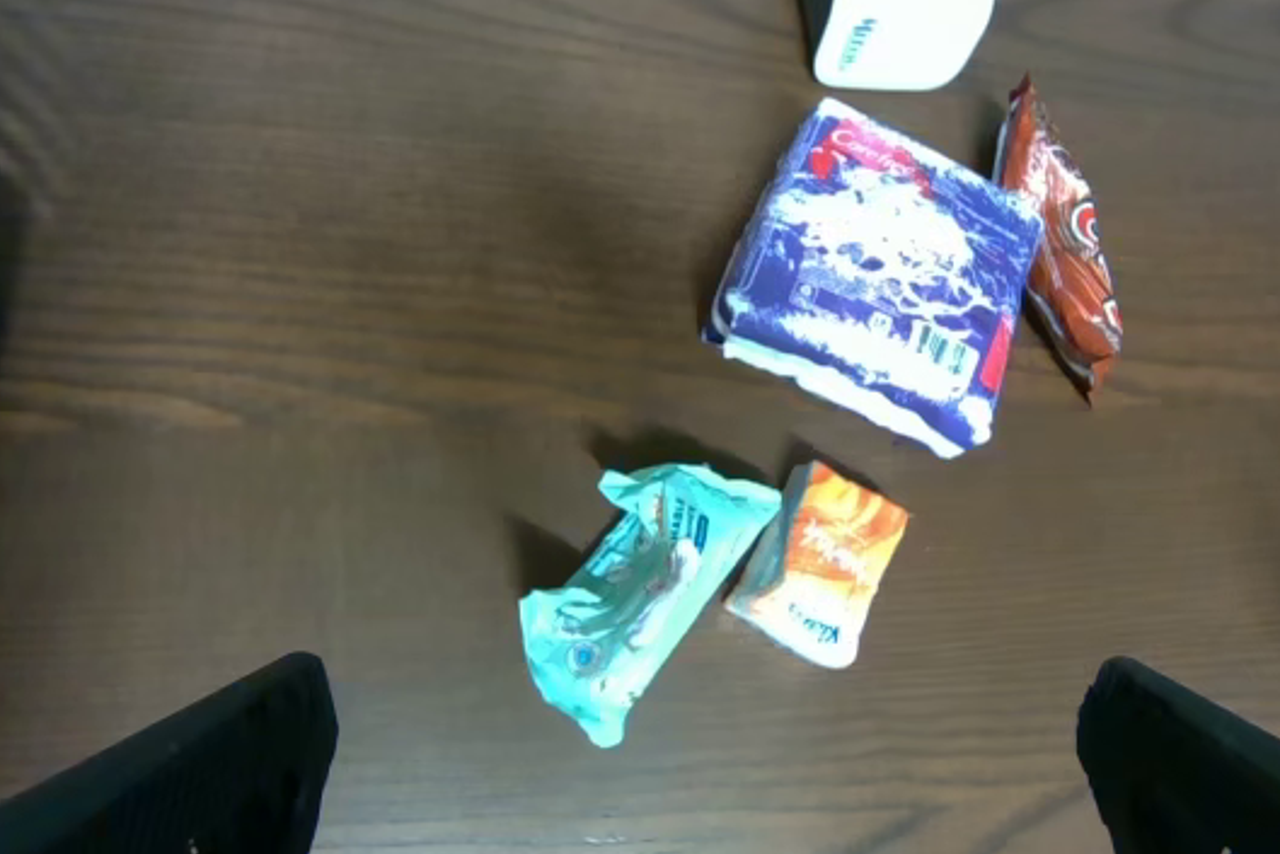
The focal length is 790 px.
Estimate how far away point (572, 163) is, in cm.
38.6
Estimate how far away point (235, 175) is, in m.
0.35
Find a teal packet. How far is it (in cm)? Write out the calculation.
Position in the image: (603, 625)
Opposite edges: (547, 702), (705, 470)
Apparent size = √((705 − 547)² + (702 − 470)²) = 281 px
Physical size ≈ 10.7 cm
Depth = focal length × physical size / apparent size = 790 × 10.7 / 281 = 30.1 cm
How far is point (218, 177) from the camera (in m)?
0.35
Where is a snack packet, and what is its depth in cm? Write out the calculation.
Position in the image: (819, 564)
Opposite edges: (782, 645), (862, 488)
Apparent size = √((862 − 782)² + (645 − 488)²) = 176 px
Physical size ≈ 7.5 cm
Depth = focal length × physical size / apparent size = 790 × 7.5 / 176 = 33.7 cm
